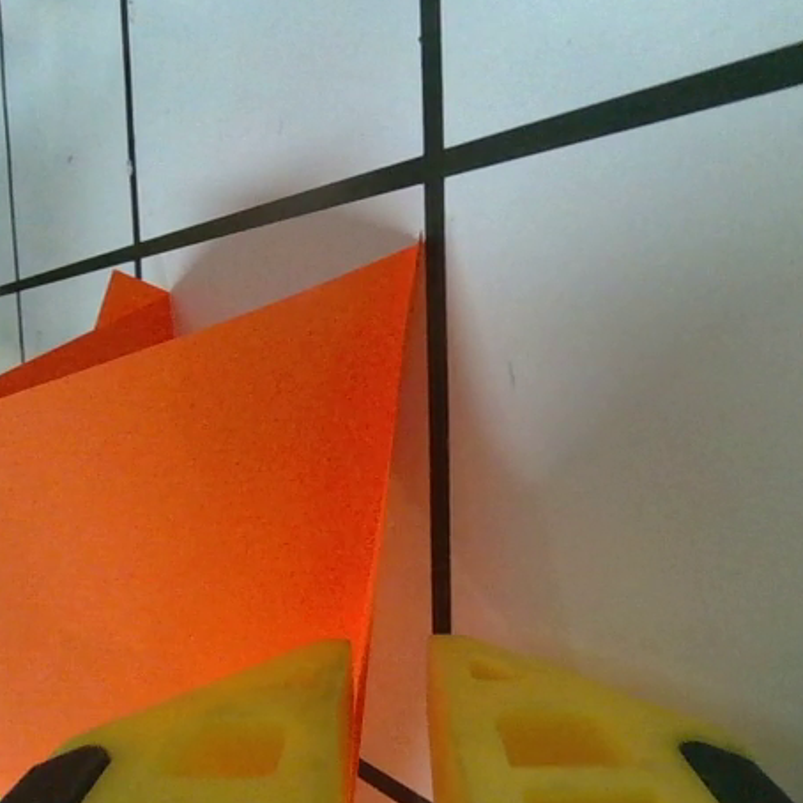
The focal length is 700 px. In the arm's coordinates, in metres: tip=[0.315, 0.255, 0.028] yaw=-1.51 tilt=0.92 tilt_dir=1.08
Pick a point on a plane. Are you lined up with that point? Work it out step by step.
Plane: pixel (161, 515)
Where the gripper would land if lowered straight down: (463, 645)
Offset right in the picture ≈ -0.034 m
Offset up in the picture ≈ 0.020 m
Picture right, in the arm's axes = (cos(yaw), sin(yaw)) = (cos(-1.51), sin(-1.51)) = (0.061, -0.998)
Picture up, in the arm's axes = (-sin(yaw), cos(yaw)) = (0.998, 0.061)
Move = offset right * picture right + offset up * picture up = -0.034 * (0.061, -0.998) + 0.020 * (0.998, 0.061) = (0.018, 0.035) m
Target = tip + move = (0.315, 0.255) + (0.018, 0.035) = (0.333, 0.290) m
Length of the move = sqrt(0.018^2 + 0.035^2) = 0.039 m
Lined up (within 0.02 m)? 0.039 >= 0.02, so no
